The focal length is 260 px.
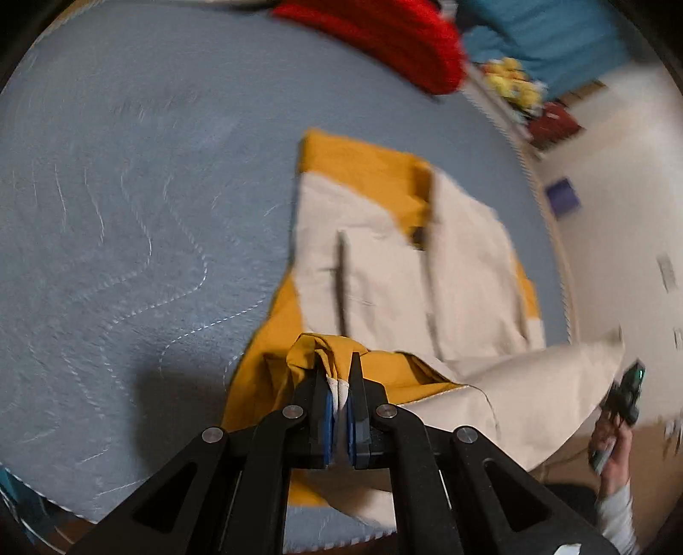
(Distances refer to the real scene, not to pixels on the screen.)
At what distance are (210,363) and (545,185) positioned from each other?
68.51 inches

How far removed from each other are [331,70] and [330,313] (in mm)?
493

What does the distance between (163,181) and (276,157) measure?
0.426 feet

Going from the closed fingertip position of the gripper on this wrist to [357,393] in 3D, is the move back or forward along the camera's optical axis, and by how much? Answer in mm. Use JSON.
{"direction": "back", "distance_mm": 44}

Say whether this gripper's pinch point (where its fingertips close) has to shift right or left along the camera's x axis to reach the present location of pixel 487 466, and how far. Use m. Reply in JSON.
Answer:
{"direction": "right", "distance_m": 0.042}

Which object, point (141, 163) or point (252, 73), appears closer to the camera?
point (141, 163)

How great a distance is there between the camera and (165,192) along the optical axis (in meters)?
0.192

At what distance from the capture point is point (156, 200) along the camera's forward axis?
186 millimetres

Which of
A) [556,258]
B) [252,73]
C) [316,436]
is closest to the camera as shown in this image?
[316,436]

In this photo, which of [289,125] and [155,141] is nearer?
[155,141]

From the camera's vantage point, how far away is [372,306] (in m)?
0.252

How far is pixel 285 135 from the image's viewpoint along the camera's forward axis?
0.284 metres

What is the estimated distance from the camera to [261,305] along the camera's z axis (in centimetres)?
21.6

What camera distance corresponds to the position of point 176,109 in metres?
0.212

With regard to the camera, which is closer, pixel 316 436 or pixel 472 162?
pixel 316 436

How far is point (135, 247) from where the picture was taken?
16.8 cm

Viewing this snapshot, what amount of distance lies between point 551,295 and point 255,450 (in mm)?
1023

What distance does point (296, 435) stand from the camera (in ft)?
0.229

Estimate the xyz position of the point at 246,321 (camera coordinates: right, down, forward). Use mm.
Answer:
(-77, 27, 206)

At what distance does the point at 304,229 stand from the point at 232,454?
21.6 centimetres

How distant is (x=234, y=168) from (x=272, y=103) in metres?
0.144

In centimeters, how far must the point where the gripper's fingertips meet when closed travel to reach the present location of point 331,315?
10.7

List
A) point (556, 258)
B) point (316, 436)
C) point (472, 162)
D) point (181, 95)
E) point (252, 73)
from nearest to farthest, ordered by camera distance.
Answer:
point (316, 436), point (181, 95), point (252, 73), point (472, 162), point (556, 258)

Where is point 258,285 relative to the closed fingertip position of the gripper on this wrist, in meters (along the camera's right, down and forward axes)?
(-0.071, -0.038, 0.089)

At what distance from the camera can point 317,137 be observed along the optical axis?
0.946 ft

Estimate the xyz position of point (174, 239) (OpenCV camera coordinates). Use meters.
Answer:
(-0.142, -0.042, 0.189)

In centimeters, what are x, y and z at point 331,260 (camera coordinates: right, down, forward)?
(-0.9, -2.9, 25.8)
